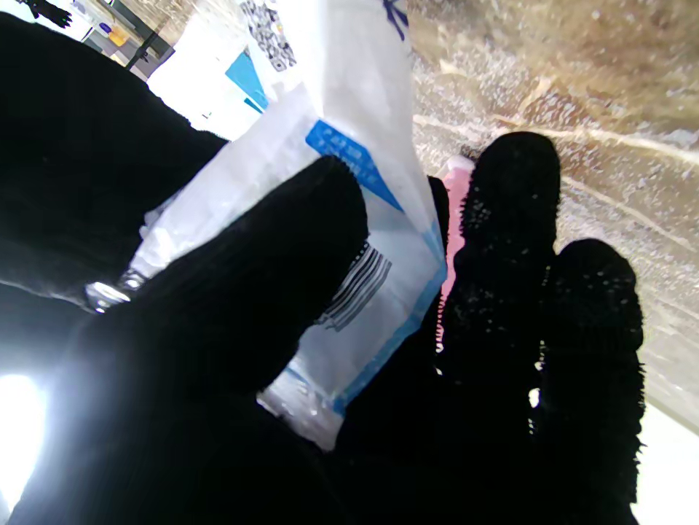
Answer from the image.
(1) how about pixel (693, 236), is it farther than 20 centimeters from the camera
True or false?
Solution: false
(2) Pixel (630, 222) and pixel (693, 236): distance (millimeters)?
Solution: about 21 millimeters
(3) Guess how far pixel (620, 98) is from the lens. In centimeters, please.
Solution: about 10.0 centimeters
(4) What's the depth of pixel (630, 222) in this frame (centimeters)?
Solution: about 14.4 centimeters
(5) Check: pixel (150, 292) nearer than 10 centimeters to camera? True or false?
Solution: true
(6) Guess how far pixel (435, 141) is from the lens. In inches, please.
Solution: about 8.1 inches
